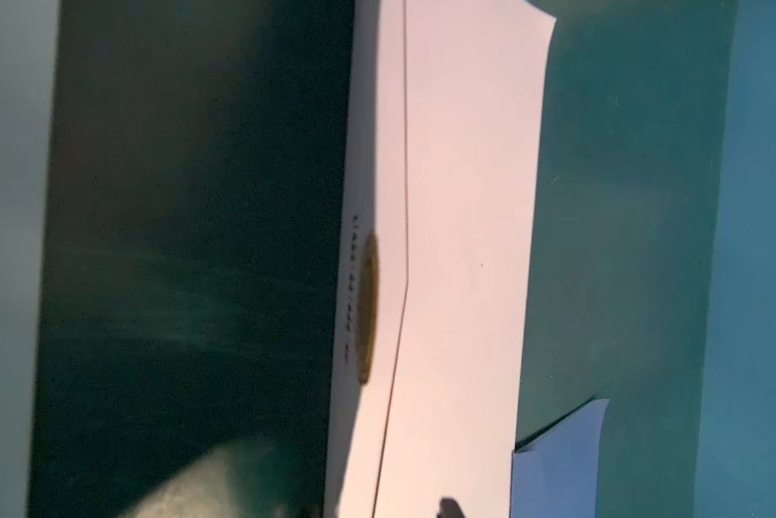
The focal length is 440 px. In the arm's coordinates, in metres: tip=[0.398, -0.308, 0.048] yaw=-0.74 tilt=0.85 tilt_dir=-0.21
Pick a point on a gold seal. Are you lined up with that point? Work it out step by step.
Gold seal: at (367, 301)
Spot straight below the gripper: (286, 448)
Offset right in the picture ≈ 0.024 m
Offset up in the picture ≈ 0.036 m
Picture right, in the arm's axes = (cos(yaw), sin(yaw)) = (cos(-0.74), sin(-0.74)) = (0.738, -0.674)
Picture up, in the arm's axes = (-sin(yaw), cos(yaw)) = (0.674, 0.738)
Move = offset right × picture right + offset up × picture up = 0.024 × (0.738, -0.674) + 0.036 × (0.674, 0.738) = (0.042, 0.010) m
Goal = tip + move = (0.398, -0.308) + (0.042, 0.010) = (0.440, -0.298) m
Distance to move = √(0.042² + 0.010²) = 0.043 m
Lined up (within 0.02 m)? 0.043 ≥ 0.02, so no
